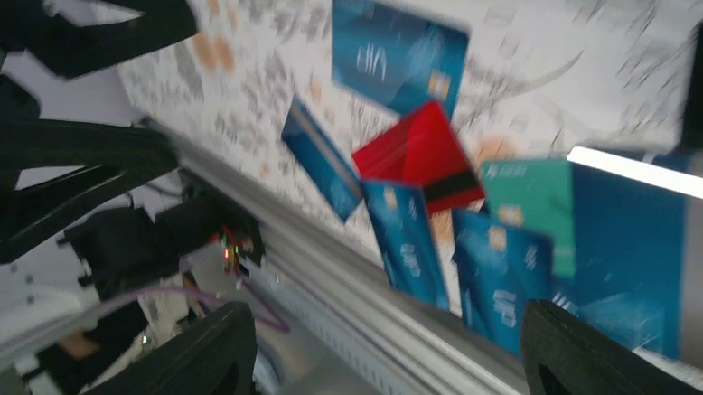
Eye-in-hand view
Query: Gripper needs clearance from the teal card seen at [529, 205]. Right or left? Format: JSON
Result: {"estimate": "left"}
Query: Compared with the teal card seen at [529, 205], which side is the red card seen at [420, 155] on in the image, left or right? Format: JSON
Result: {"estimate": "left"}
